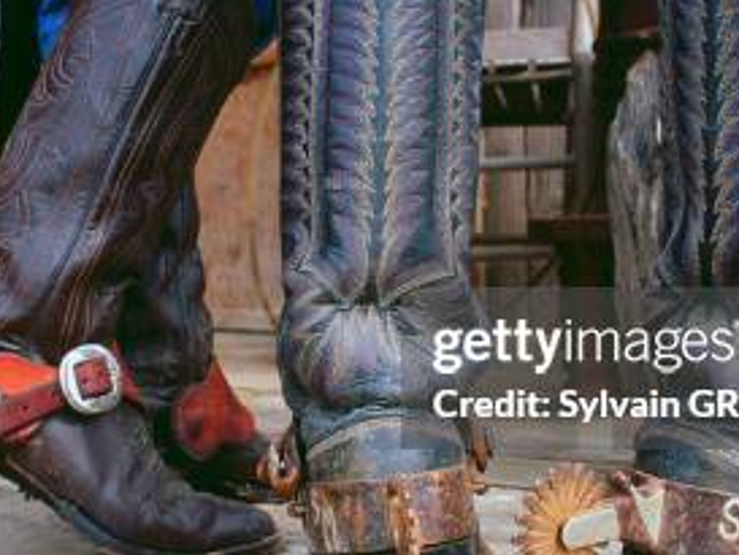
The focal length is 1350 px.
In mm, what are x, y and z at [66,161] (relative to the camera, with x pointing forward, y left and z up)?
(1128, 258, 99)

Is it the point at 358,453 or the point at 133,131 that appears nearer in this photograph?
the point at 358,453

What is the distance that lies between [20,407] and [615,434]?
960mm

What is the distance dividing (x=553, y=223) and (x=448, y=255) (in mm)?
1438

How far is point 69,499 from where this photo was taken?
111 cm

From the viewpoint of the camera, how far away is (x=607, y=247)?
2.31m

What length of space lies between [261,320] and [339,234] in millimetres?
2898

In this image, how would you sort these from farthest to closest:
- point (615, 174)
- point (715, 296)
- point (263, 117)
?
point (263, 117), point (615, 174), point (715, 296)

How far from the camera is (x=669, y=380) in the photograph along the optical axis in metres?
0.86

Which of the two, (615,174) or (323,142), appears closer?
(323,142)

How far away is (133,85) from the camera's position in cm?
113

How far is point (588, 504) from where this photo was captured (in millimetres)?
828

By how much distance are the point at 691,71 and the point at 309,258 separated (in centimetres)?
28

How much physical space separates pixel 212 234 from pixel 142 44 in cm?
269

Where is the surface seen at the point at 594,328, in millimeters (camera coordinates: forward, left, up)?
(1995, -322, -73)

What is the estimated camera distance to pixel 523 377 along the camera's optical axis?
4.18 feet

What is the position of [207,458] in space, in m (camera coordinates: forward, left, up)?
(1.37, 0.17, -0.18)

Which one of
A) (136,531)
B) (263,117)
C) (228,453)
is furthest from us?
(263,117)

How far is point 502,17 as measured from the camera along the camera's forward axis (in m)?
3.25

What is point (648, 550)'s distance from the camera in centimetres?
83

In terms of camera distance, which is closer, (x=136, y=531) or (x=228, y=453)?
(x=136, y=531)

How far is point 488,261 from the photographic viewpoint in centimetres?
324

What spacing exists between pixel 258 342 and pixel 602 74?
165 centimetres
